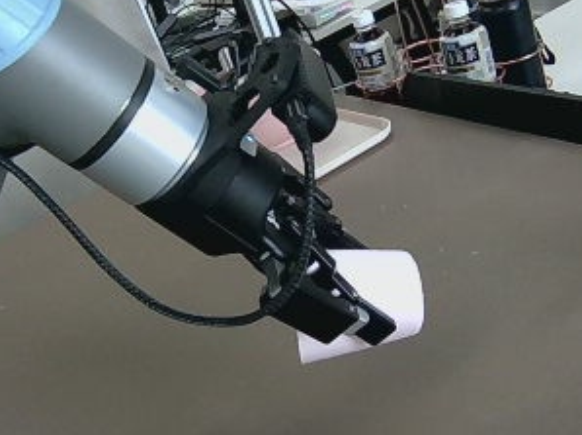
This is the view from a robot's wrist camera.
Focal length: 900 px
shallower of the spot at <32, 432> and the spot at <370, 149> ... The spot at <32, 432>
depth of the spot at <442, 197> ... 96.0 cm
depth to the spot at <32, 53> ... 44.4 cm
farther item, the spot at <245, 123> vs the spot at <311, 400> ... The spot at <311, 400>
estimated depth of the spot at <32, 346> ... 97.8 cm
